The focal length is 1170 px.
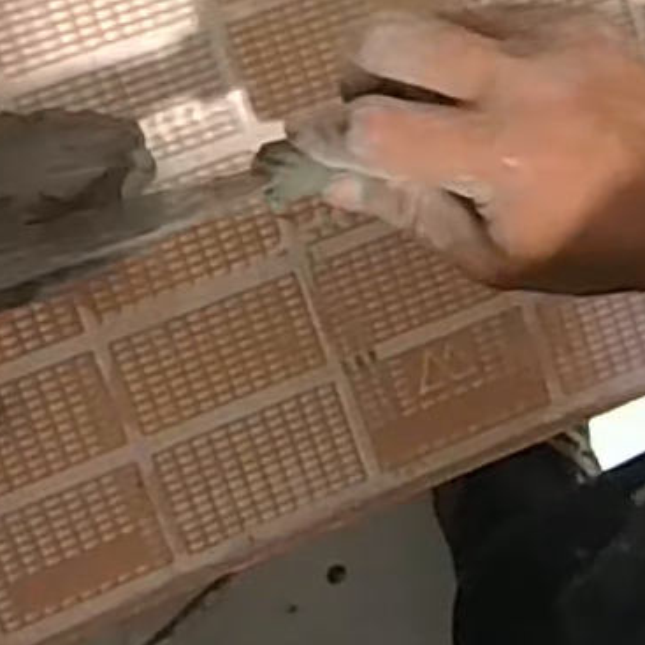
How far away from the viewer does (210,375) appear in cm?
42.9

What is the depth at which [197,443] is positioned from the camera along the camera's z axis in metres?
0.430

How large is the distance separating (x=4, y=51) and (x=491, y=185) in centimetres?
18.5

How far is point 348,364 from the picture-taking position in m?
0.440

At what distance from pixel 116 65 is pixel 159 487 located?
0.500 ft

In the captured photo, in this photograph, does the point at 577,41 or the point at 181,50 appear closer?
the point at 577,41

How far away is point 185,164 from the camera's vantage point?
0.419m

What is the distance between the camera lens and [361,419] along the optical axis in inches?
17.48

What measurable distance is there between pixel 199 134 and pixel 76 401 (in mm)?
106

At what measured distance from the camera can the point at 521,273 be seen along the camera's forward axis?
0.341 metres

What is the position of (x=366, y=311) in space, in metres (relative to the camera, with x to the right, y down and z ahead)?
(0.016, -0.004, 0.440)

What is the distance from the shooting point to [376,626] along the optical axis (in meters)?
0.742

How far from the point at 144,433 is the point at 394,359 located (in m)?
0.098

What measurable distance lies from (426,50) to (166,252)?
141 millimetres

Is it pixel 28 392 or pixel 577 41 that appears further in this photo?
pixel 28 392

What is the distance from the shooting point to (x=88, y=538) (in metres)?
0.423

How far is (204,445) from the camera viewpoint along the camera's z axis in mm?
431

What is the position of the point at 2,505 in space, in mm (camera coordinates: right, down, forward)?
(-114, 65, 413)

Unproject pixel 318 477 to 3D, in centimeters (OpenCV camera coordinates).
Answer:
(-0.2, 5.8, 44.4)

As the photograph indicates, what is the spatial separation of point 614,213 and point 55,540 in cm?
22.7
